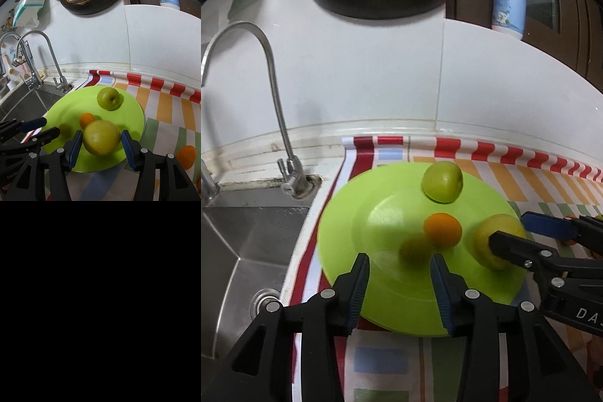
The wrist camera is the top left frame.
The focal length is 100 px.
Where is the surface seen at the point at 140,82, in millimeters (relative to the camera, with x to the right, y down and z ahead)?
(118, -54, 259)

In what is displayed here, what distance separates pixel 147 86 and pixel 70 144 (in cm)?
25.5

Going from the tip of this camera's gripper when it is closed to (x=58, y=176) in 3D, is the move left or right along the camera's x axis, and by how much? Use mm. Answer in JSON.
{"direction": "left", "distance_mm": 31}

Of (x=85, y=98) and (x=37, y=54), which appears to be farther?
(x=37, y=54)

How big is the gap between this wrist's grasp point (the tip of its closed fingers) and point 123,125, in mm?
58

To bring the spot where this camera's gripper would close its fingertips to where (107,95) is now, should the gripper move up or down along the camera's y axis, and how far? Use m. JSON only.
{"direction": "up", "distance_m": 0.054}

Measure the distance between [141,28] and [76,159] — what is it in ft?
0.958

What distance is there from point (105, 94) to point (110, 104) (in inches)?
0.87

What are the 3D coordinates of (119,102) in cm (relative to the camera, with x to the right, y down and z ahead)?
(4.4, 0.5, 21.5)

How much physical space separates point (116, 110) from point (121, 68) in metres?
0.152

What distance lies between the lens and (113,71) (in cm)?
28.5

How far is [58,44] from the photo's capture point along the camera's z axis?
34.6 centimetres

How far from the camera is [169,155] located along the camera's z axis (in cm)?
5.8

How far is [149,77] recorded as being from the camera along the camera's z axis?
0.234 metres

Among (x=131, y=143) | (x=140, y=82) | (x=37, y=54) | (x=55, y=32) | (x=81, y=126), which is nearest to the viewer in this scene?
(x=131, y=143)

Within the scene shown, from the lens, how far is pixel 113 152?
0.129m

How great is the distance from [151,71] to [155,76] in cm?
2.0

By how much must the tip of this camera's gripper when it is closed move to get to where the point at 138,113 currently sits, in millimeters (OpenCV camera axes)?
(71, -19, 46)

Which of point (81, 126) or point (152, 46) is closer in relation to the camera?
point (81, 126)

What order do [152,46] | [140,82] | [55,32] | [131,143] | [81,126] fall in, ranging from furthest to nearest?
[55,32] > [140,82] > [152,46] > [81,126] > [131,143]

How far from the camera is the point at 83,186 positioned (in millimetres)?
100

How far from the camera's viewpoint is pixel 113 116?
195 millimetres

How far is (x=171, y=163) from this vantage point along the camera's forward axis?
4.7 cm

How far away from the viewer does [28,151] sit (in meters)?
0.075

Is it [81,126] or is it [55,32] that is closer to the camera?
[81,126]

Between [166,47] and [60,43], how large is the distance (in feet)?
1.294

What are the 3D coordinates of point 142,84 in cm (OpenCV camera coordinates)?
(12.4, -5.0, 26.1)
